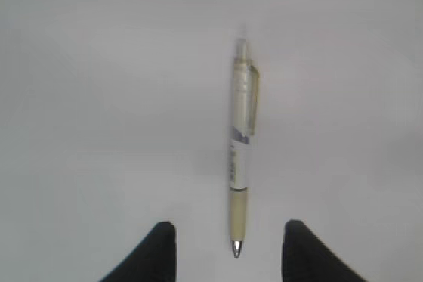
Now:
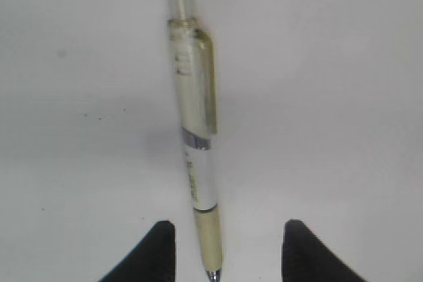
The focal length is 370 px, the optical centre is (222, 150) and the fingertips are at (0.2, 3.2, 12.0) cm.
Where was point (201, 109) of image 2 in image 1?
[247, 116]
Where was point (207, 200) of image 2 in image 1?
[242, 182]
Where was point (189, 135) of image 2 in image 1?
[236, 132]
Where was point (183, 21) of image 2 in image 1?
[245, 60]
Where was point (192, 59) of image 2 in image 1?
[247, 83]
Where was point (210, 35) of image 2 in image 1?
[258, 70]
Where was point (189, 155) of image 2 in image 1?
[233, 146]
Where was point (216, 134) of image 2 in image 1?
[253, 136]
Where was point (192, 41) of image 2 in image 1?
[249, 72]
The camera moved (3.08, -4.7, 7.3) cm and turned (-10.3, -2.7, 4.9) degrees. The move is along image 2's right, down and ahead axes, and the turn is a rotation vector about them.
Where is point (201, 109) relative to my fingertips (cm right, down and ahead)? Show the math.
Match in image 1: (247, 116)
Lens distortion: small
With the camera's turn undone = (247, 116) rotated by (10.3, 2.7, -4.9) degrees = (260, 44)
Disparity in y = 44 − 109 = -65 px
Pixels from centre = 44 − 150 = -106 px
Depth = (focal length × move down − pixels from centre × move ahead) / disparity = (370 × (-4.7) − (-106) × 7.3) / (-65) = (-1739 − (-773.8)) / (-65) = -965.2 / (-65) = 14.8 cm
Right of the camera = (x − centre x) × depth / focal length = (201 − 222) × 14.8 / 370 = -0.8 cm
Down from the camera = (y − centre y) × depth / focal length = (109 − 150) × 14.8 / 370 = -1.6 cm
Offset = (right, down, depth) − fingertips = (-0.8, -1.6, 14.8) − (0.2, 3.2, 12.0) = (-1.0, -4.8, 2.8) cm
Between the fingers? no
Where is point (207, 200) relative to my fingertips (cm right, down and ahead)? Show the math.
Match in image 1: (242, 182)
Lens distortion: small
With the camera's turn undone = (242, 182) rotated by (10.3, 2.7, -4.9) degrees = (259, 113)
Disparity in y = 113 − 200 = -87 px
Pixels from centre = 113 − 150 = -37 px
Depth = (focal length × move down − pixels from centre × move ahead) / disparity = (370 × (-4.7) − (-37) × 7.3) / (-87) = (-1739 − (-270.1)) / (-87) = -1468.9 / (-87) = 16.9 cm
Right of the camera = (x − centre x) × depth / focal length = (207 − 222) × 16.9 / 370 = -0.7 cm
Down from the camera = (y − centre y) × depth / focal length = (200 − 150) × 16.9 / 370 = 2.3 cm
Offset = (right, down, depth) − fingertips = (-0.7, 2.3, 16.9) − (0.2, 3.2, 12.0) = (-0.9, -0.9, 4.9) cm
Between the fingers? no
